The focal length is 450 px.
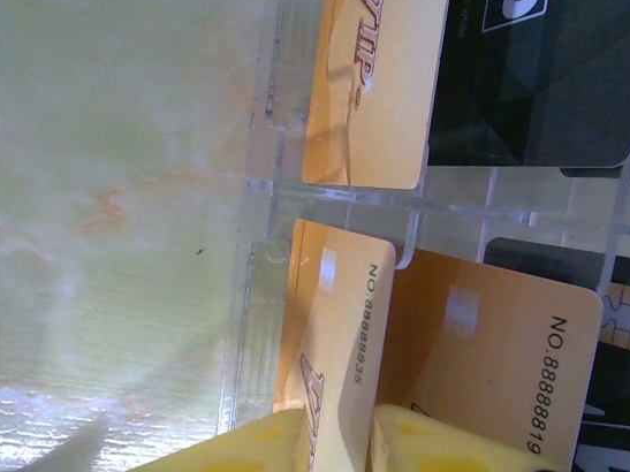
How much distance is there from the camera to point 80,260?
12.6 centimetres

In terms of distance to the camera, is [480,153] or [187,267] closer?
[480,153]

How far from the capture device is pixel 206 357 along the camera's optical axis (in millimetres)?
135

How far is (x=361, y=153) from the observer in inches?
3.97

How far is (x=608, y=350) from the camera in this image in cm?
7.7

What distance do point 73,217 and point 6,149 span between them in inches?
0.91

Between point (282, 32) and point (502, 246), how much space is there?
8.5 centimetres

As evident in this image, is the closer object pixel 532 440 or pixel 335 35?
pixel 532 440

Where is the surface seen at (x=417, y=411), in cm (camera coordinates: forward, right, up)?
(10.1, 2.4, -4.1)

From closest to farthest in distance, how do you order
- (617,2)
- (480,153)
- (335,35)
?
(617,2) → (480,153) → (335,35)

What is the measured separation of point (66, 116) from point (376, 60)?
0.271 ft

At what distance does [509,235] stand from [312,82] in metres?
0.071

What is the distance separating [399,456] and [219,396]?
8.2 cm

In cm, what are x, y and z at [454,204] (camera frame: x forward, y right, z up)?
(10.2, 3.2, 0.7)

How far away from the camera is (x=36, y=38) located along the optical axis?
0.118 metres

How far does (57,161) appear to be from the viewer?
0.122 metres

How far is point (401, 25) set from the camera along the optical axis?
0.300 ft

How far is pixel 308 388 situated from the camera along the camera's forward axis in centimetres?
11.4

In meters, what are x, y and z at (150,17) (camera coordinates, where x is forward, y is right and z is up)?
(0.122, -0.044, 0.058)

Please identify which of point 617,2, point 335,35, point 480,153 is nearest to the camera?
point 617,2

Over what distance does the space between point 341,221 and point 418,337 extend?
0.046 meters

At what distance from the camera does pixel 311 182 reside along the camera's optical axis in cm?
12.5
